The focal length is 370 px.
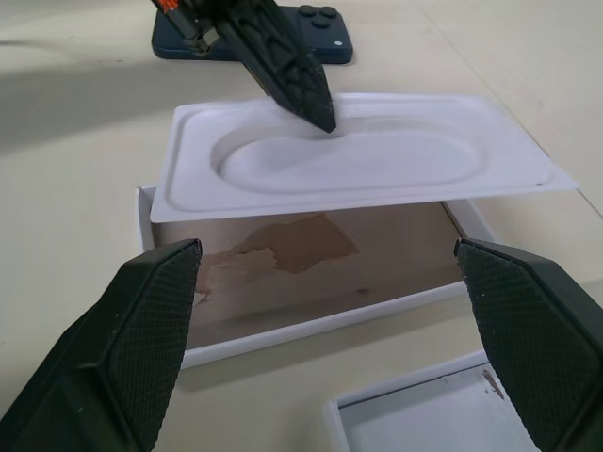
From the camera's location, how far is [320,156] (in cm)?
18.3

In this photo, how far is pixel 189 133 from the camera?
7.12 inches

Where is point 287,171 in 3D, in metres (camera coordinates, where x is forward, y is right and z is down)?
(0.174, -0.004, -0.025)

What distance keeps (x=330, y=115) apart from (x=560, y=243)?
0.512 ft

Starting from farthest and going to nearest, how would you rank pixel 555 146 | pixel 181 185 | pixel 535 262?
pixel 555 146, pixel 181 185, pixel 535 262

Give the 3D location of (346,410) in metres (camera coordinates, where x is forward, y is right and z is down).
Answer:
(0.156, 0.021, 0.078)

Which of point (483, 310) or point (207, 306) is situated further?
point (207, 306)

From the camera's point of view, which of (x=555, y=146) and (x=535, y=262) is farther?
(x=555, y=146)

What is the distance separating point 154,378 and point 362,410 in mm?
115

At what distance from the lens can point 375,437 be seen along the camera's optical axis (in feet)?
0.497

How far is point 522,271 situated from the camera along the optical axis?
0.241 ft

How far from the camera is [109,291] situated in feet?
0.225

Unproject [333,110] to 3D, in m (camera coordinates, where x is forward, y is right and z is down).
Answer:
(0.186, 0.018, -0.058)

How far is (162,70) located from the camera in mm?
288

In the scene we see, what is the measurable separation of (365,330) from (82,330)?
13.9 cm

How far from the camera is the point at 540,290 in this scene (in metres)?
0.068

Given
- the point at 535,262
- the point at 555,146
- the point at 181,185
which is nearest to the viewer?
the point at 535,262

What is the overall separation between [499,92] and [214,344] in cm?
29.5

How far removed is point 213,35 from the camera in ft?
0.554

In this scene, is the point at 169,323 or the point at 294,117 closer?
the point at 169,323

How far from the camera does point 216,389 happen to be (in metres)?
0.156

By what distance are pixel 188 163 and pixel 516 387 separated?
0.472 feet

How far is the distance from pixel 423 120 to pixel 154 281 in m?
0.172
